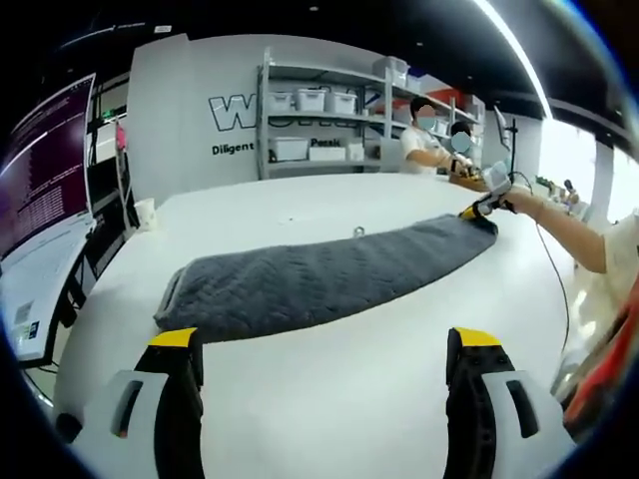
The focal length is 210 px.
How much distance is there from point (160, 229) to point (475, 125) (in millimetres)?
5412

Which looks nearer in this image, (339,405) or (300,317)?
(339,405)

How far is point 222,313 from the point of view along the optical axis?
0.707ft

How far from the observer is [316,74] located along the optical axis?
1.952 m

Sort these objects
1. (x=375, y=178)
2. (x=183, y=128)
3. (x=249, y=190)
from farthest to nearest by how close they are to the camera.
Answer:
(x=183, y=128), (x=375, y=178), (x=249, y=190)

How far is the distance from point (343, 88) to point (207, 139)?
78.82 inches

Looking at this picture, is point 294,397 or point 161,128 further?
point 161,128

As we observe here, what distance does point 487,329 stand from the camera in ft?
0.645

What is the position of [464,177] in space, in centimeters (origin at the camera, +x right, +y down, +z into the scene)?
(94.2, -41.7, 114.3)

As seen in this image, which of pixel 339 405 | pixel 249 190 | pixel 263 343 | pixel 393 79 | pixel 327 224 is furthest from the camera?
pixel 393 79

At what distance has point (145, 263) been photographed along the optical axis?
320 millimetres

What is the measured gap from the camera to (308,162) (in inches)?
88.94

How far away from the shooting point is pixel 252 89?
6.672 feet

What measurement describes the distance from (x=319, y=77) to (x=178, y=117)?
1.801 meters

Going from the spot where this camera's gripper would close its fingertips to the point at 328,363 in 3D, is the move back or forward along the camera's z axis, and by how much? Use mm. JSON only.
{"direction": "forward", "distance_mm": 60}

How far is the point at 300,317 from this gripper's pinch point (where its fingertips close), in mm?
110

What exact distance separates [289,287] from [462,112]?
14.480 feet

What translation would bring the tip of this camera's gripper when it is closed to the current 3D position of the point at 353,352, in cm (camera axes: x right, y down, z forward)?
(3.4, 6.7, 7.2)

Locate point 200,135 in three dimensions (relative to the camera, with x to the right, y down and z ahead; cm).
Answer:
(-147.8, -124.8, 199.3)

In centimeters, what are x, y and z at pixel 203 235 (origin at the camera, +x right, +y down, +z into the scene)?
(-28.5, -1.1, 44.3)

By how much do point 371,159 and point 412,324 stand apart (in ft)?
9.786

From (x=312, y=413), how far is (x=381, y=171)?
208.3cm

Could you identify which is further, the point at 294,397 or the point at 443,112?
the point at 443,112

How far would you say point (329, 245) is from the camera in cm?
38.0

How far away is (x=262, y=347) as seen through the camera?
198 mm

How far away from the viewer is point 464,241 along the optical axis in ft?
1.307

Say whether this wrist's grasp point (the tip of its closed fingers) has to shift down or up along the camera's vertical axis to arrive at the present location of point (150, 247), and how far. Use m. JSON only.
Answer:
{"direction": "up", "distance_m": 0.030}
